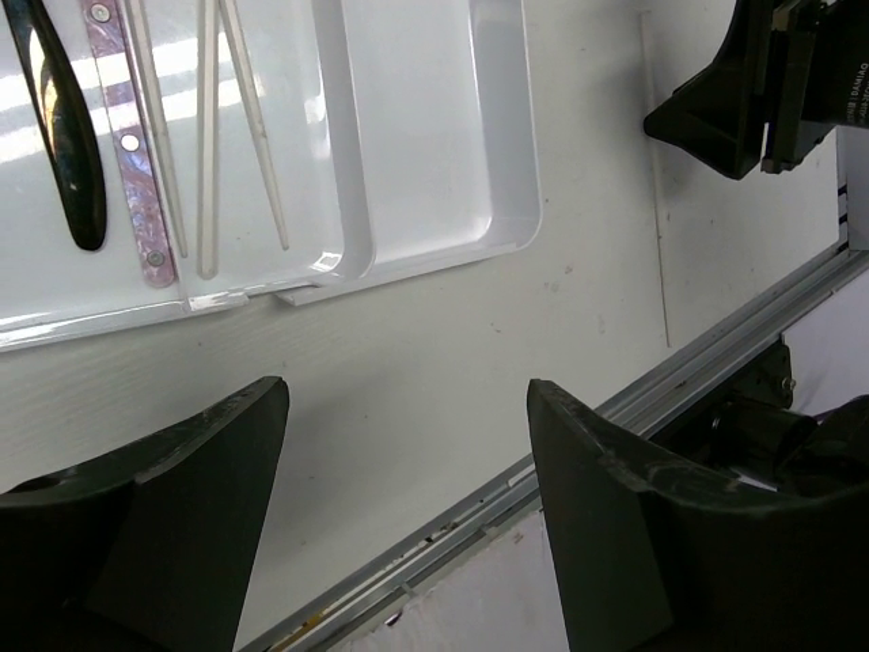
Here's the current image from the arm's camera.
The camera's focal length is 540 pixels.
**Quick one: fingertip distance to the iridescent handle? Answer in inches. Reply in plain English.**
The distance separating the iridescent handle from the fingertips is 6.2 inches.

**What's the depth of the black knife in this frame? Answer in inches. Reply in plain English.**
From the look of it, the black knife is 7.9 inches from the camera.

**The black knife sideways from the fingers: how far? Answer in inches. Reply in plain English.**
The TCP must translate sideways to align with the black knife, by 5.2 inches left.

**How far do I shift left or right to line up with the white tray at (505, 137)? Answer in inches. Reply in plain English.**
The lateral shift required before the jaws line up with the white tray is 1.8 inches right.

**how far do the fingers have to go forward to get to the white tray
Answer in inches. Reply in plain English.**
Depth-wise, along the approach, the white tray lies in front of the fingers by 6.9 inches.

